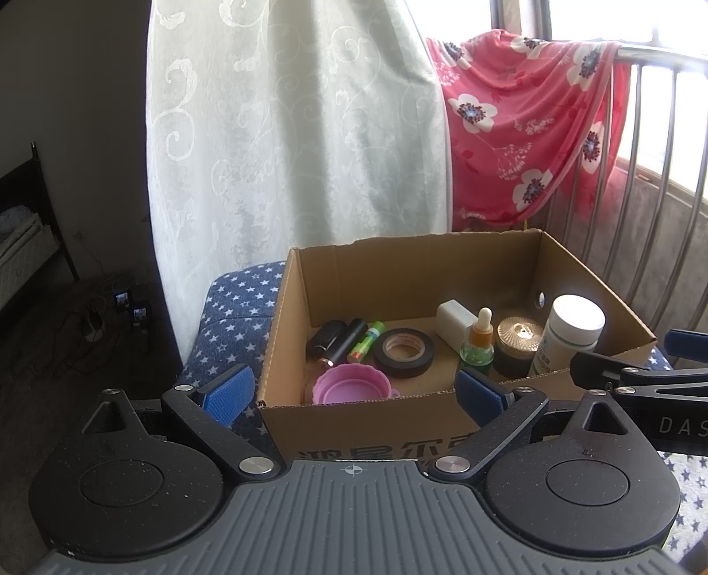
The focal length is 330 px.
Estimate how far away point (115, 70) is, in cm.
105.3
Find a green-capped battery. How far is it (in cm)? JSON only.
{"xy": [367, 341], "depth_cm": 37.2}
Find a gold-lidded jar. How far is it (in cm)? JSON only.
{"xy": [519, 338], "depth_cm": 31.2}
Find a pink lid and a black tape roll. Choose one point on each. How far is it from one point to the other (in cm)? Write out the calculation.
Pink lid: pixel (352, 383), depth ≈ 32.4 cm
Black tape roll: pixel (403, 349), depth ≈ 37.0 cm
Difference across the image ≈ 6.3 cm
Depth difference = 37.0 - 32.4 = 4.6 cm
Distance = √(difference across the image² + depth difference²) = √(6.3² + 4.6²) = 7.8 cm
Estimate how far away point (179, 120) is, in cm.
35.7
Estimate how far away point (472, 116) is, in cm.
123.5
